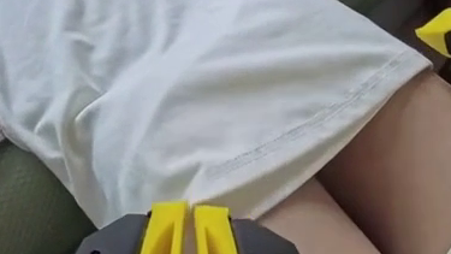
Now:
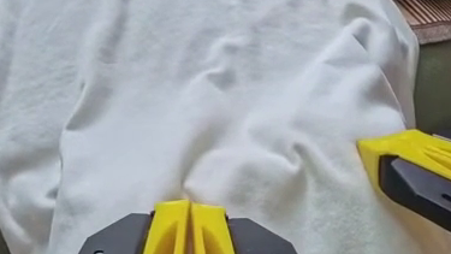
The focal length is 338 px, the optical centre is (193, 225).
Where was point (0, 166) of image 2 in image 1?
[26, 122]
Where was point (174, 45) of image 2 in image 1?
[128, 2]
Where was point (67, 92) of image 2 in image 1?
[59, 57]
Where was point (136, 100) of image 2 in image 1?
[115, 45]
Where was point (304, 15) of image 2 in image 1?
out of view
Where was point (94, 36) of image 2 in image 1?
[63, 17]
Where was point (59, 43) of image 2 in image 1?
[37, 30]
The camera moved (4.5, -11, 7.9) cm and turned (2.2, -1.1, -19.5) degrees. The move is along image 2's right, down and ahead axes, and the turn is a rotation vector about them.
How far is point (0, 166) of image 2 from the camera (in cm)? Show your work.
Match in image 1: (26, 122)
Lens distortion: too large to triangulate
Estimated depth ≈ 29.5 cm
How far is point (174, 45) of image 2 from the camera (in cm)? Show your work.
Match in image 1: (128, 2)
Lens distortion: too large to triangulate
Estimated depth ≈ 35.8 cm
